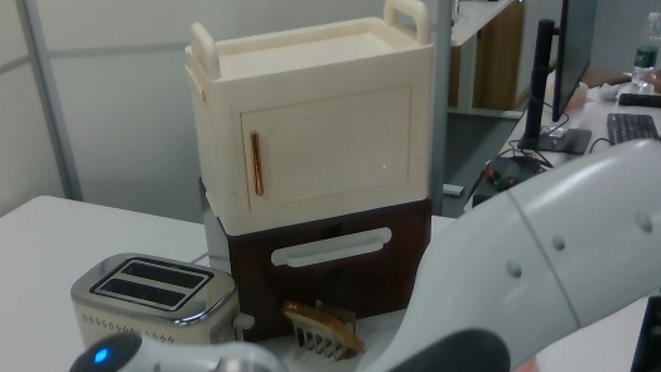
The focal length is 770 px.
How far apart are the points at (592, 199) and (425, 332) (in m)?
0.135
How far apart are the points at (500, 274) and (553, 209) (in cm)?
5.3
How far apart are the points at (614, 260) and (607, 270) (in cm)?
0.8
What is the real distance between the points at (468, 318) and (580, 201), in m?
0.104
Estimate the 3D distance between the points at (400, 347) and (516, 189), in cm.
13.9
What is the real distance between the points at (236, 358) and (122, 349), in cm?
8.8
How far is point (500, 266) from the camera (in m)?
0.503
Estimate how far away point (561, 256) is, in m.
0.492
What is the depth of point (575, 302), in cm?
50.1
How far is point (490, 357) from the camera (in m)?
0.491
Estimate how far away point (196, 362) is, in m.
0.592
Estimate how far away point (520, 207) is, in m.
0.512
